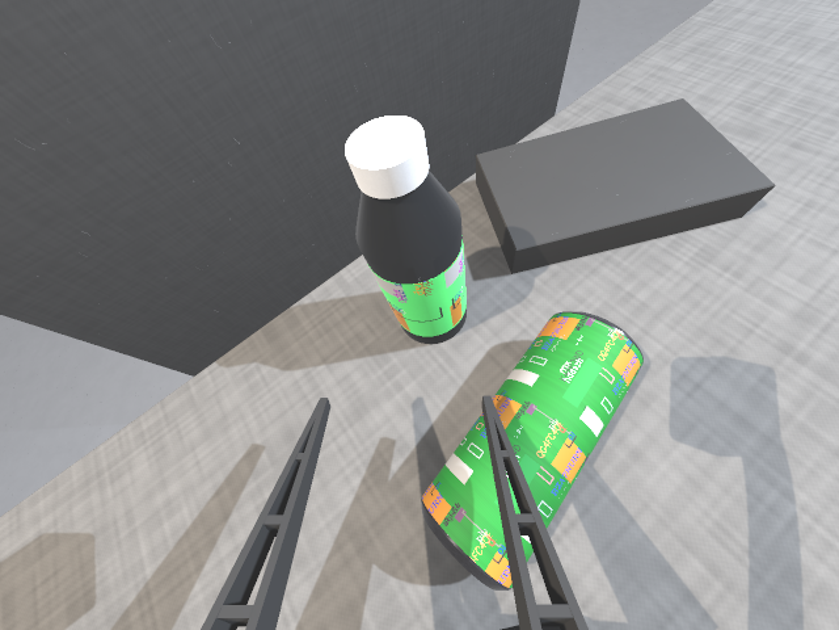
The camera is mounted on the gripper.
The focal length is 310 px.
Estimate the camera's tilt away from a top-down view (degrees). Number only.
28
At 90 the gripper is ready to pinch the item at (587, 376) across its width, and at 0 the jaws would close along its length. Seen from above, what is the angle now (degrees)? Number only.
50
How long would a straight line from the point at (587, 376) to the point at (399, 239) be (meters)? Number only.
0.110
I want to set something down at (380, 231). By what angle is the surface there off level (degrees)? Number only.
65
